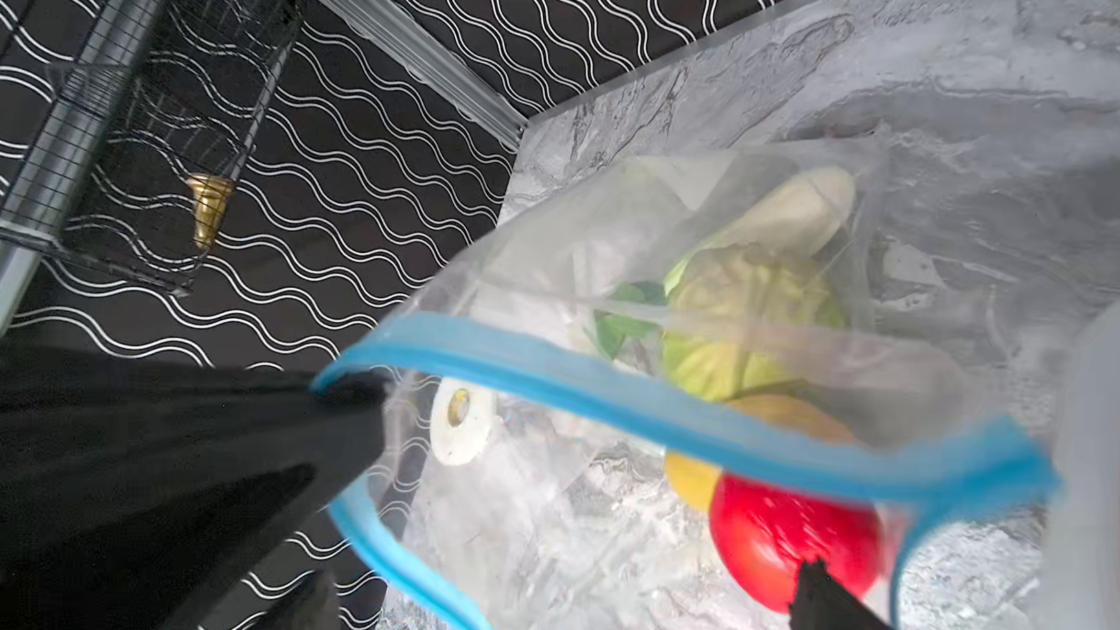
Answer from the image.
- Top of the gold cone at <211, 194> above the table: 29.6 cm
